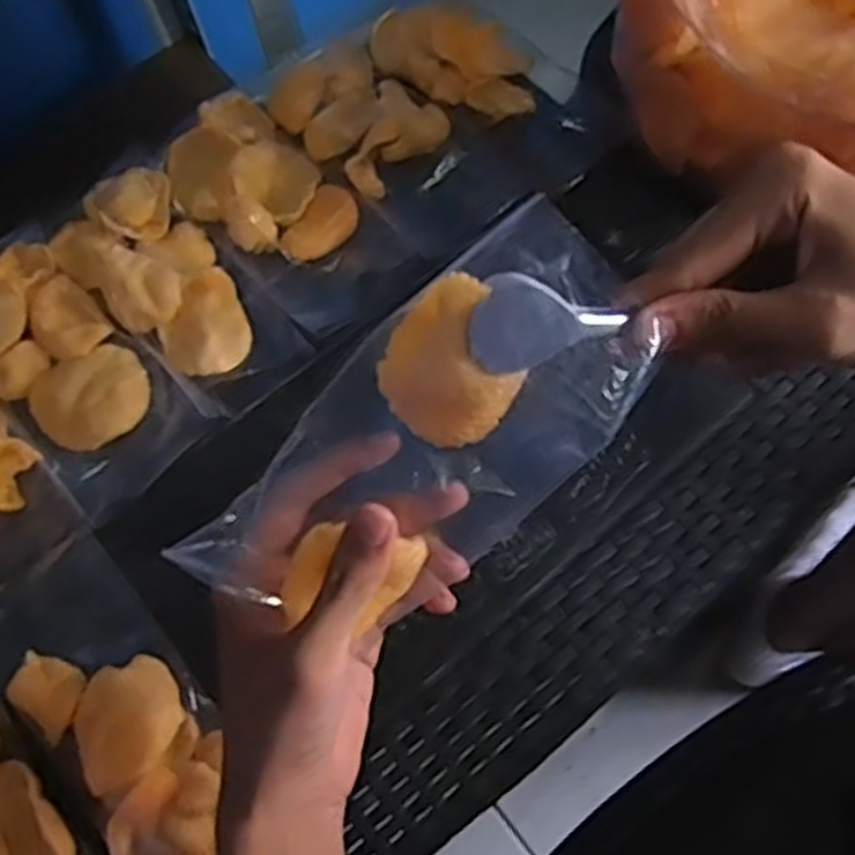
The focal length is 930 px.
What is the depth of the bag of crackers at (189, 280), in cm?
56.7
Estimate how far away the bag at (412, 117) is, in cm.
58.4
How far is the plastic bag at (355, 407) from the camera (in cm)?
34.0
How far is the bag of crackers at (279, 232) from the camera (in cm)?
57.6
